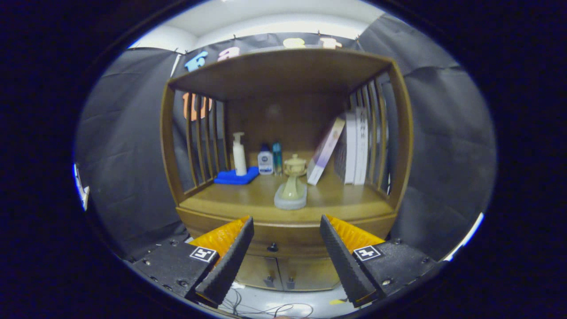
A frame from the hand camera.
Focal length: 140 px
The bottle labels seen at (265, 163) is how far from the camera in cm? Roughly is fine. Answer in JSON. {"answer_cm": 56}
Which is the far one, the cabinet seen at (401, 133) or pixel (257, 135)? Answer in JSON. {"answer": "pixel (257, 135)"}
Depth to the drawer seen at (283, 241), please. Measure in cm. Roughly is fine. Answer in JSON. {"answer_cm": 25}
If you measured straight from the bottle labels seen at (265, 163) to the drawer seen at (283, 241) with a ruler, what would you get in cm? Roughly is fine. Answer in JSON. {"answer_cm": 36}
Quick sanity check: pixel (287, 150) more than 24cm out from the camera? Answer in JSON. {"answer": true}
